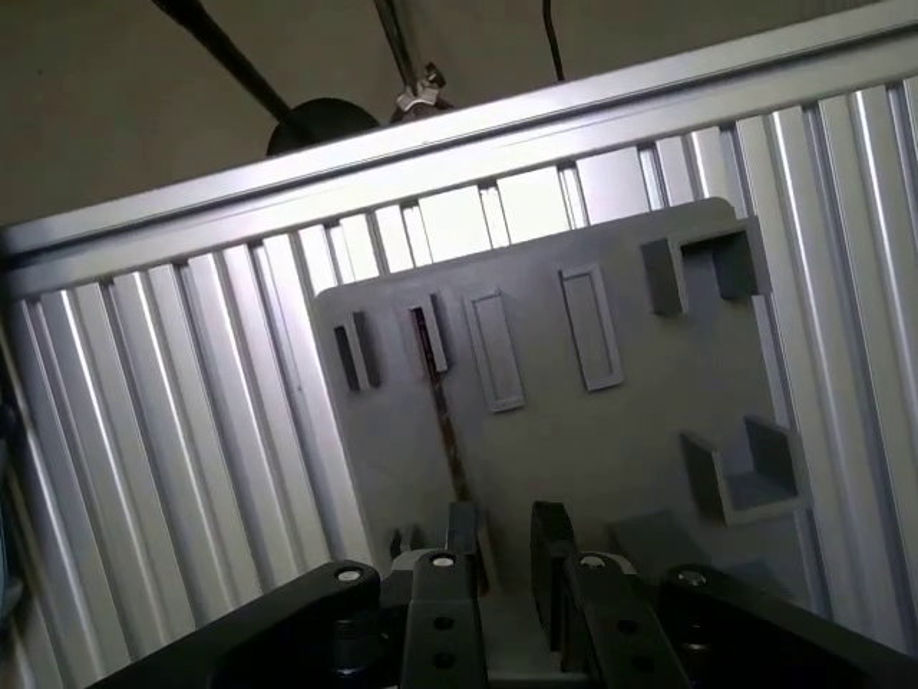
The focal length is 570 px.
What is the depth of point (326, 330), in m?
0.271
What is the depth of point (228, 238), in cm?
28.2
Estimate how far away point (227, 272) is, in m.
0.284
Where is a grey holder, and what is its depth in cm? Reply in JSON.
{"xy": [748, 484], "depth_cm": 26.2}
